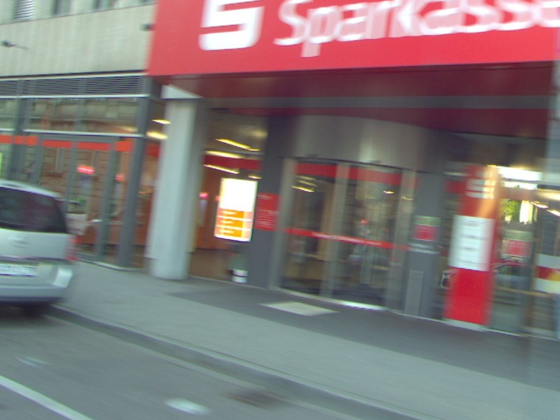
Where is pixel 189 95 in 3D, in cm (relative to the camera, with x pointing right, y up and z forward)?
(-164, 207, 1113)

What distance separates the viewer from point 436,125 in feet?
33.0

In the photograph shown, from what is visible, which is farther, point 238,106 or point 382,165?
point 238,106

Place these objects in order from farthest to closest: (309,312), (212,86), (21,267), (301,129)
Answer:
(301,129), (212,86), (309,312), (21,267)

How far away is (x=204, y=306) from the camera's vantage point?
908 centimetres

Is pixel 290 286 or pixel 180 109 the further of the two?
pixel 290 286

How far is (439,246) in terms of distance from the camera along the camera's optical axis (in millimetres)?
10069

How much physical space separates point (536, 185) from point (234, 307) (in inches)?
216

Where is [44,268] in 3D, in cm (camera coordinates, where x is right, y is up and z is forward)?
(-265, -66, 704)

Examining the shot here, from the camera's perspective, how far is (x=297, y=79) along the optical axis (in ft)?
27.9

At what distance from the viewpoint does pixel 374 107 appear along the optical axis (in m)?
10.0

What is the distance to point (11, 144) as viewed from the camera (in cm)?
1513

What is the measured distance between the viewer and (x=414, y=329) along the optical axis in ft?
28.7

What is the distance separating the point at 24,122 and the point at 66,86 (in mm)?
1675

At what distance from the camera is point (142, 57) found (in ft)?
40.2

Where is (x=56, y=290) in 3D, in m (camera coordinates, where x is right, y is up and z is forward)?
(-2.56, -0.91, 7.14)

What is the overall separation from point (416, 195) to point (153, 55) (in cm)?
515

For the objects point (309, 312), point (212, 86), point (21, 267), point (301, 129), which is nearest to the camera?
point (21, 267)

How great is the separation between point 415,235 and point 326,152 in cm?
223

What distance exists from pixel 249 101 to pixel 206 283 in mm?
3537

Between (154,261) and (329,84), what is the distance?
536cm

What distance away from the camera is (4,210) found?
6.79m

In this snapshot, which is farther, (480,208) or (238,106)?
(238,106)
